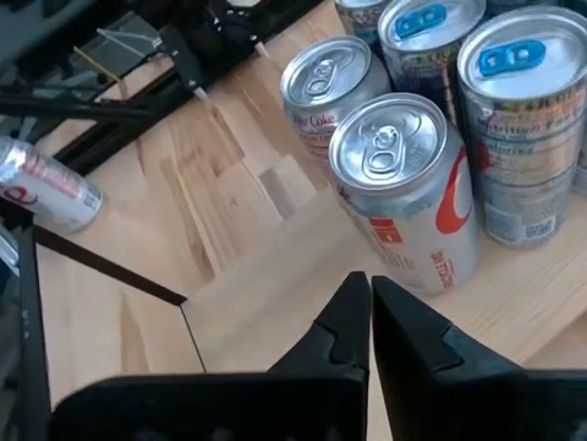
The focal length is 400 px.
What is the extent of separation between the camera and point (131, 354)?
0.408 metres

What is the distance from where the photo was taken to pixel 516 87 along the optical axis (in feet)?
0.471

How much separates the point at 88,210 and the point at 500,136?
0.517 metres

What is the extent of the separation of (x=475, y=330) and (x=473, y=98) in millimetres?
143

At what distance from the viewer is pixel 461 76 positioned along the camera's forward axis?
0.519ft

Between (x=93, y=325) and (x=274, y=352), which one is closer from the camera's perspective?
(x=274, y=352)

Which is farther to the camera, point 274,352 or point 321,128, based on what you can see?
point 274,352

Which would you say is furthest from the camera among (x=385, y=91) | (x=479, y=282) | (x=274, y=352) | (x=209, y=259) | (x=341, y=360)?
(x=209, y=259)

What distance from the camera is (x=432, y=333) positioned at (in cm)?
6.8

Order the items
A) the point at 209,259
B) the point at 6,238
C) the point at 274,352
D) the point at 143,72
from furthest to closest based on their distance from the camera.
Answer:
the point at 143,72 > the point at 6,238 > the point at 209,259 > the point at 274,352

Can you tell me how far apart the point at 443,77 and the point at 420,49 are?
1.7cm

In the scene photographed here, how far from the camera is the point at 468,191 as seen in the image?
0.616 feet

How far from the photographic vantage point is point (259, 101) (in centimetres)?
52.1

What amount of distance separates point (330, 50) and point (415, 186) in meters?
0.110

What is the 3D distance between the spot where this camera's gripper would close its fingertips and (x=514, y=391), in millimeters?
73

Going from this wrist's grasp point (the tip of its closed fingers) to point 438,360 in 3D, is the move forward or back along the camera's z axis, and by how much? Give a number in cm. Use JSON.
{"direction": "back", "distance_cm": 4.8}

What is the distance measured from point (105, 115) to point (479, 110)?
54.4 centimetres

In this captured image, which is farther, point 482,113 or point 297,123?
point 297,123

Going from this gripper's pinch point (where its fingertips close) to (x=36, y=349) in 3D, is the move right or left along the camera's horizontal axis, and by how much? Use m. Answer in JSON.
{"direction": "left", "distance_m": 0.137}

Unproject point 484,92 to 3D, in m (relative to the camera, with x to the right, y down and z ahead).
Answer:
(0.076, -0.051, 0.150)

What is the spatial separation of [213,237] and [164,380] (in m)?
0.407

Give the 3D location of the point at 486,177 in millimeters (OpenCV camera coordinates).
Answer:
(99, -22, 195)

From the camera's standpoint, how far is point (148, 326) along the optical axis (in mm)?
417

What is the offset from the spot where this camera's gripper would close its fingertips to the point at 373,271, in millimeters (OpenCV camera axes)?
(35, 18, 174)

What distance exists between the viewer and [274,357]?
0.284 meters

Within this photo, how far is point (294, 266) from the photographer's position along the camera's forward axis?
315mm

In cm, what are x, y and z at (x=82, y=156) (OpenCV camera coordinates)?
(-31.1, -9.5, 62.7)
